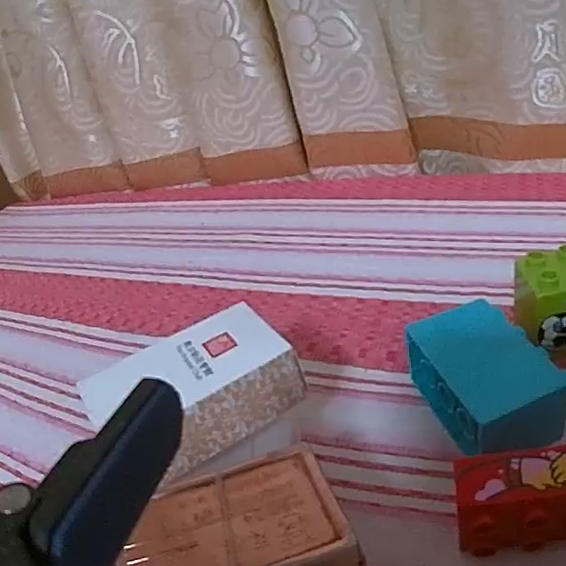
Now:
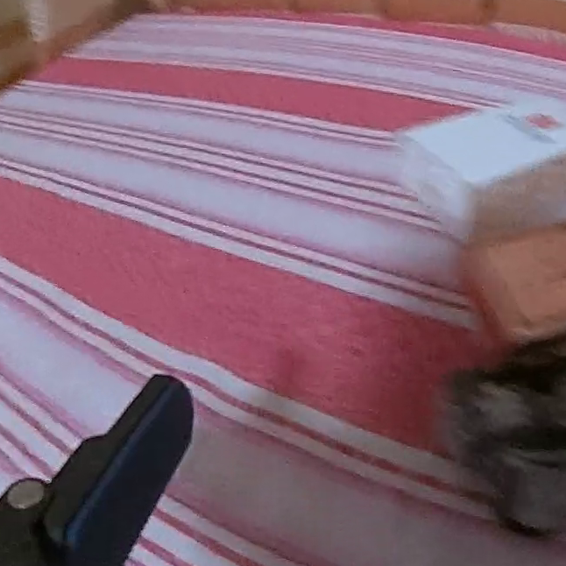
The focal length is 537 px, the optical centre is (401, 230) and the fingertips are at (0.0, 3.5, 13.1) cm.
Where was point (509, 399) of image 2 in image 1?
out of view
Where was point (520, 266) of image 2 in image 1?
[140, 541]
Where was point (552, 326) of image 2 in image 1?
out of view
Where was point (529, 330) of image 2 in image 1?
out of view
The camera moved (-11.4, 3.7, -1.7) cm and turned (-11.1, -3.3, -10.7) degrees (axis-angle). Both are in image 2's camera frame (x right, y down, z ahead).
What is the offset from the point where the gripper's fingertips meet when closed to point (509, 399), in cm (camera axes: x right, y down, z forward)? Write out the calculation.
Match in image 1: out of view, so can't triangulate
Depth: about 13.5 cm
Right of the camera: about 2.9 cm
Down from the camera: about 4.5 cm
Offset = (right, down, depth) - fingertips = (2.9, 4.5, 13.5) - (0.0, 3.5, 13.1) = (2.9, 1.0, 0.4) cm
If I closed now, would that point be between the fingertips? maybe
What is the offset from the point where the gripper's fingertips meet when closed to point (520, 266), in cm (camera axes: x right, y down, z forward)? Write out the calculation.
Match in image 1: (140, 541)
Lens distortion: too large to triangulate
Depth: about 15.3 cm
Right of the camera = (x - centre x) * depth / focal length = (520 - 401) * 15.3 / 537 = 3.4 cm
Down from the camera = (y - centre y) * depth / focal length = (266 - 230) * 15.3 / 537 = 1.0 cm
Offset = (right, down, depth) - fingertips = (3.4, 1.0, 15.3) - (0.0, 3.5, 13.1) = (3.4, -2.5, 2.2) cm
If I closed now, would that point be between the fingertips? no
